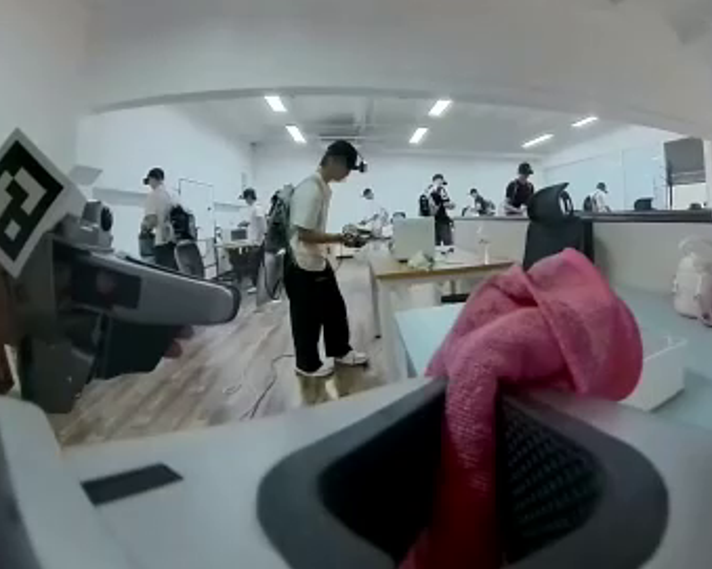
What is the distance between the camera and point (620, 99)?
2295 millimetres

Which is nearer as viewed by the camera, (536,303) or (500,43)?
(536,303)

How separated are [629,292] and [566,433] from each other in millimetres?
1043

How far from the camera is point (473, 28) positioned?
224.6 cm

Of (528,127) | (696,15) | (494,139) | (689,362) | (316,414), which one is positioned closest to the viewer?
(316,414)

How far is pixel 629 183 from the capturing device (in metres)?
3.623

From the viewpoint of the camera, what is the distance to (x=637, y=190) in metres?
3.522

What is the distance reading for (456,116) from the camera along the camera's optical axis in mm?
4656

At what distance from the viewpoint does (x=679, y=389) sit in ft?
0.987

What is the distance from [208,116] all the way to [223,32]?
9.818 feet

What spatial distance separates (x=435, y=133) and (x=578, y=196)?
2803 mm

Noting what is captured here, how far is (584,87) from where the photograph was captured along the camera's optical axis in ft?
7.582

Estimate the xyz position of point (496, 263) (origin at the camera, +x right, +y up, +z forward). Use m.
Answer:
(0.762, 0.101, 1.619)

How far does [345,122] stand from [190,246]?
3612 millimetres

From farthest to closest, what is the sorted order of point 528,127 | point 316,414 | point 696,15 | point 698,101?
point 528,127 → point 698,101 → point 696,15 → point 316,414

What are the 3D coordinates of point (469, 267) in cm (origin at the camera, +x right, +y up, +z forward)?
(58.8, 7.9, 159.7)

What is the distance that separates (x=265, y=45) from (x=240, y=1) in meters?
0.534

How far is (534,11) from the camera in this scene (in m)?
2.095

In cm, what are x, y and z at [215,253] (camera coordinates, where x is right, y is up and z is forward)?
(-222.0, 43.4, 514.9)

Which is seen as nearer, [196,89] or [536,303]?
[536,303]

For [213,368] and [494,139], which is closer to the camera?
[213,368]

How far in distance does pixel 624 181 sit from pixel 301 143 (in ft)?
19.925

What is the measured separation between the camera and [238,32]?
7.794ft
